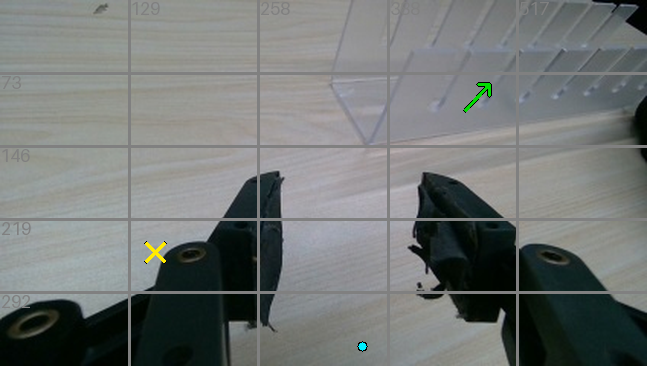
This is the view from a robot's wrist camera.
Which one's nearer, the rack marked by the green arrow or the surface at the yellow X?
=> The surface at the yellow X
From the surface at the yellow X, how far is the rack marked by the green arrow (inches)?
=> Approximately 8.1 in
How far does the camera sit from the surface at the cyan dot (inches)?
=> Approximately 5.5 in
